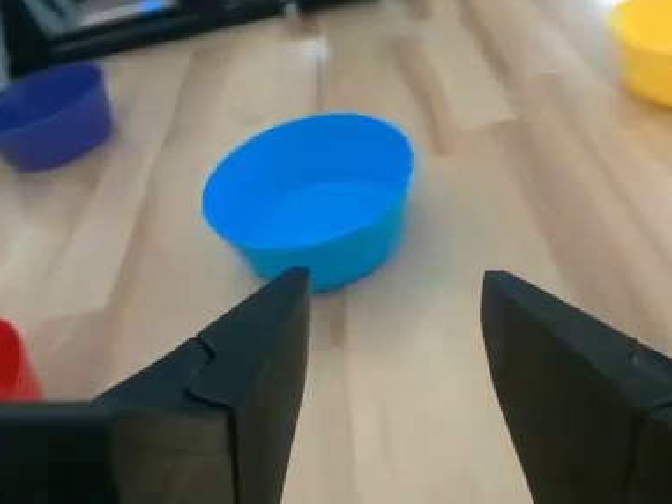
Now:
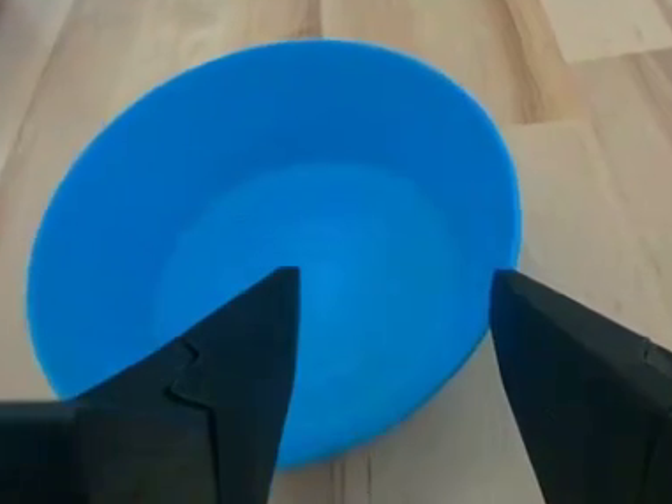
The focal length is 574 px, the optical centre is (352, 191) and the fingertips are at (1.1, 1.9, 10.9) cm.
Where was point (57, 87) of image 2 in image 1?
[169, 162]
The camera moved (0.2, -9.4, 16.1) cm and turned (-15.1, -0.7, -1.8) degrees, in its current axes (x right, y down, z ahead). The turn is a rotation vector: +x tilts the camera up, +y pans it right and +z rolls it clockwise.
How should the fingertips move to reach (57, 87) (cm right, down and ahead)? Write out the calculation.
In image 1: (169, 162)
Lens distortion: small
Without the rotation = (169, 162) rotated by (15.1, 0.7, 1.8) degrees = (171, -1)
Disparity in x = 171 − 57 = 114 px
Pixels from centre = 171 − 352 = -181 px
Depth = (focal length × move right − pixels from centre × move ahead) ÷ disparity = (574 × 0.2 − (-181) × 16.1) ÷ 114 = (114.8 − (-2914.1)) ÷ 114 = 3028.9 ÷ 114 = 26.6 cm
Right of the camera ≈ -13.9 cm
Down from the camera ≈ -4.9 cm
Offset = (right, down, depth) − fingertips = (-13.9, -4.9, 26.6) − (1.1, 1.9, 10.9) = (-15.0, -6.8, 15.7) cm
If I closed now, would that point be between the fingertips? no
